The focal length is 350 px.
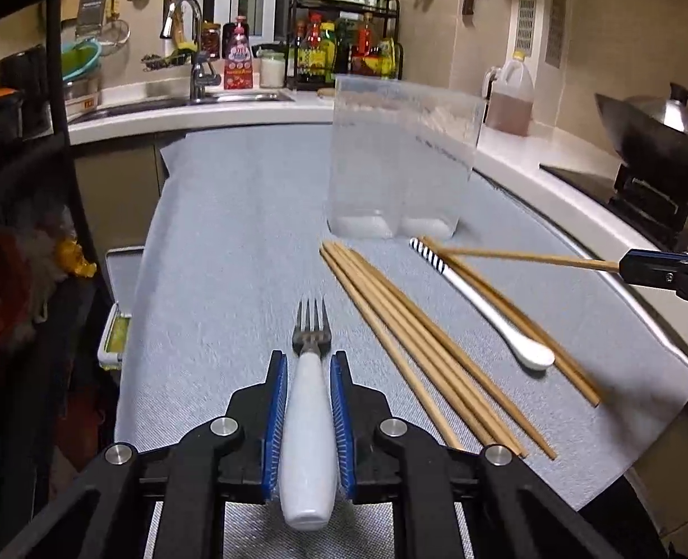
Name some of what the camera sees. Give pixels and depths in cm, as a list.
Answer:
- fork (309, 414): 9.8 cm

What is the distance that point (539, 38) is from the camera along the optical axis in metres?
0.714

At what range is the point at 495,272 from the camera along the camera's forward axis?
12.51 inches

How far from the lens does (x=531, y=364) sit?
0.210 meters

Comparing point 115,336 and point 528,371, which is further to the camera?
point 115,336

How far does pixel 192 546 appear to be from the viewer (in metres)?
0.041

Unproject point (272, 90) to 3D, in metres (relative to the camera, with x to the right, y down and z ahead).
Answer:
(-0.237, -0.665, 1.062)

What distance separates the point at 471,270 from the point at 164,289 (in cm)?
26.8

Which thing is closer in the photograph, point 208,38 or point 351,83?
point 351,83

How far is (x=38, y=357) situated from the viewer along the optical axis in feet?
1.567

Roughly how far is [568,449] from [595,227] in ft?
1.000

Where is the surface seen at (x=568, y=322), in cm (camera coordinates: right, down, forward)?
(20.7, 4.0, 26.5)

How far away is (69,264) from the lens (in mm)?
656

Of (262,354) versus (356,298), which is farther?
(356,298)

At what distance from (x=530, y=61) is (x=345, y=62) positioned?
0.654 m

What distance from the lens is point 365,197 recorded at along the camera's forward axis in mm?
323

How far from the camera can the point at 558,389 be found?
204 millimetres

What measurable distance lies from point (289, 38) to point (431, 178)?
1.074 m
